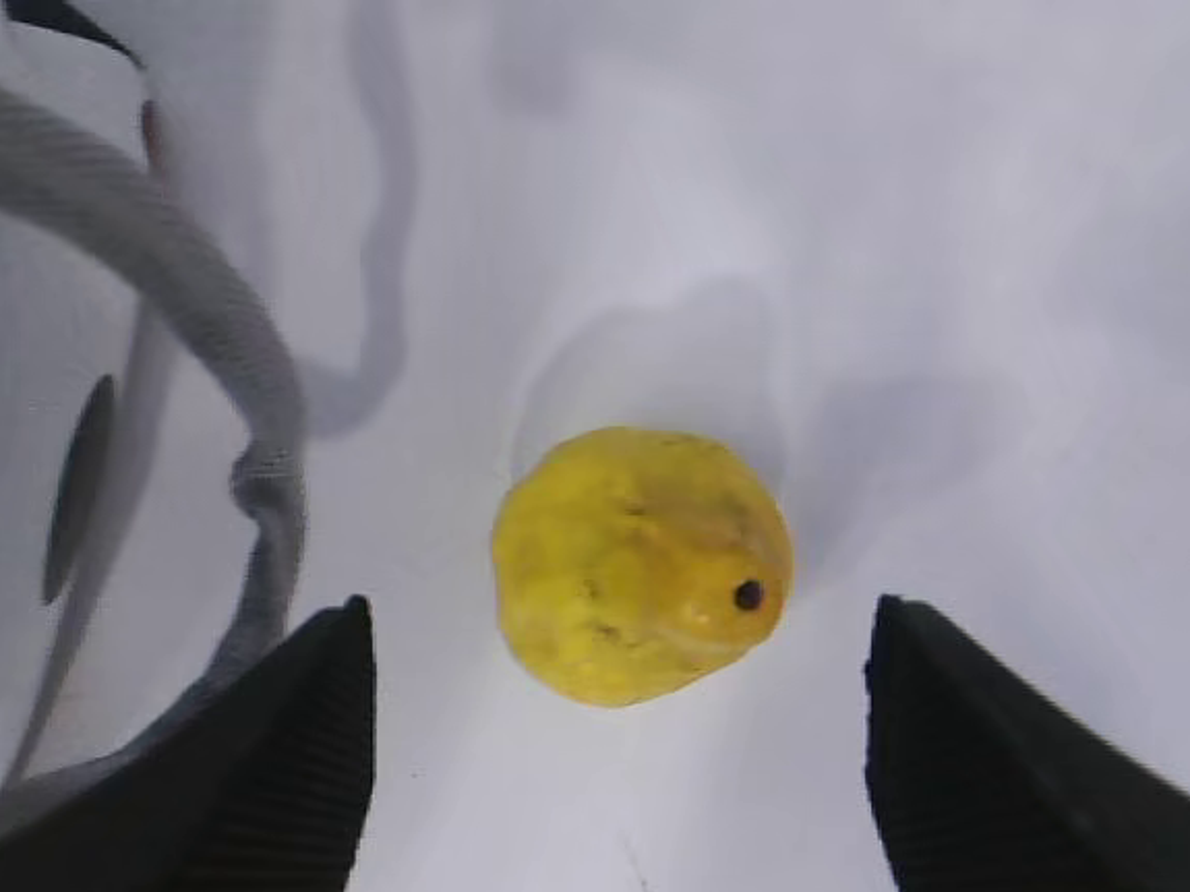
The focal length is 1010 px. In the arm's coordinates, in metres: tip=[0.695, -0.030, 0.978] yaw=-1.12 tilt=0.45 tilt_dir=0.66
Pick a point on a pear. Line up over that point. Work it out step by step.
Pear: at (644, 566)
Going straight down, the gripper lands at: (658, 576)
Gap right in the image ≈ -0.004 m
Gap up in the image ≈ 0.002 m
Image right, in the arm's axes = (cos(yaw), sin(yaw)) = (cos(-1.12), sin(-1.12)) = (0.436, -0.900)
Image up, in the arm's axes = (-sin(yaw), cos(yaw)) = (0.900, 0.436)
Move = gap right · image right + gap up · image up = -0.004 · (0.436, -0.900) + 0.002 · (0.900, 0.436) = (0.000, 0.004) m
Target = tip + move = (0.695, -0.030) + (0.000, 0.004) = (0.695, -0.026) m
Length of the move = √(0.000² + 0.004²) = 0.004 m
Lined up before the move (within 0.02 m)? 0.004 < 0.02, so yes
